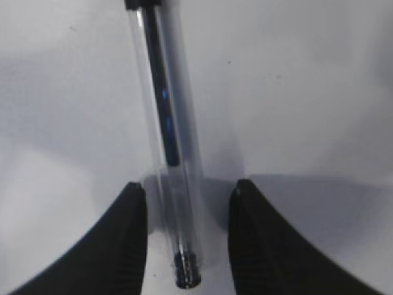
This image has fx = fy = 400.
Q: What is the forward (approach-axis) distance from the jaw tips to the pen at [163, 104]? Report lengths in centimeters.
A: Looking down the gripper's axis, the fingertips are behind the pen at [163, 104] by 0.8 centimeters.
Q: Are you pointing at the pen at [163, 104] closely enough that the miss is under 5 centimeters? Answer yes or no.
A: yes
